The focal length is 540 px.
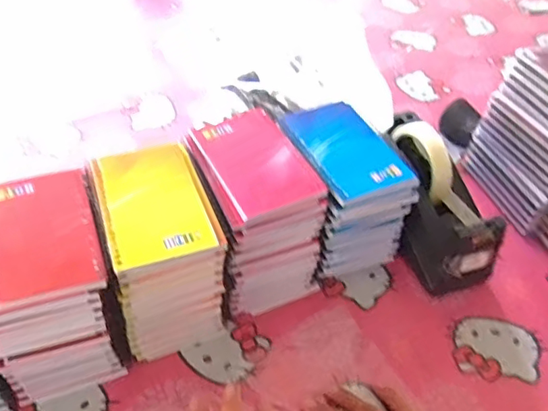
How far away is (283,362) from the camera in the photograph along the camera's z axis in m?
0.517

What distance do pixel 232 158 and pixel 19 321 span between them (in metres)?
0.226

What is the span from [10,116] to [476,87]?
2.317ft

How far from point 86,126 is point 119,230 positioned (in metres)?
0.367

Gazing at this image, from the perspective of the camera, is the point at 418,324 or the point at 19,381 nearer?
the point at 19,381

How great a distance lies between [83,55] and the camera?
886 millimetres

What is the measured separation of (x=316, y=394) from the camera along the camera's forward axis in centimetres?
49.5

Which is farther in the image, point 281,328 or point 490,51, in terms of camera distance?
point 490,51

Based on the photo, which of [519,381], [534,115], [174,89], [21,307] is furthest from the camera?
[174,89]

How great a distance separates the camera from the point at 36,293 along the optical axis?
38.9 cm

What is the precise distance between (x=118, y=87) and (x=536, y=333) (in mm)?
641

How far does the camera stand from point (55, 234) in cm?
43.0

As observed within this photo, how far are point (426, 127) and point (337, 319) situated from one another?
22.2cm

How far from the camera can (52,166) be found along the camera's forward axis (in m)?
0.684

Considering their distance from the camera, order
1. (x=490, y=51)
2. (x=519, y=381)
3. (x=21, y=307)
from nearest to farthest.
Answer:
(x=21, y=307) → (x=519, y=381) → (x=490, y=51)

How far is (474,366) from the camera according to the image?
52.7 centimetres

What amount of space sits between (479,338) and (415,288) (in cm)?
7.9

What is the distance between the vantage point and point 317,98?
0.624 metres

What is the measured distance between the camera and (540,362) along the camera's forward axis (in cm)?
53.8

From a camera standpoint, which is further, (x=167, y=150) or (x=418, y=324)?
(x=418, y=324)

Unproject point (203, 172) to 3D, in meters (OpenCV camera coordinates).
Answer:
(-0.065, -0.030, 0.493)

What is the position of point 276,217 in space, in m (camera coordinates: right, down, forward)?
(0.002, 0.011, 0.467)

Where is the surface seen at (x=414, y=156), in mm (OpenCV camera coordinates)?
(153, -53, 595)
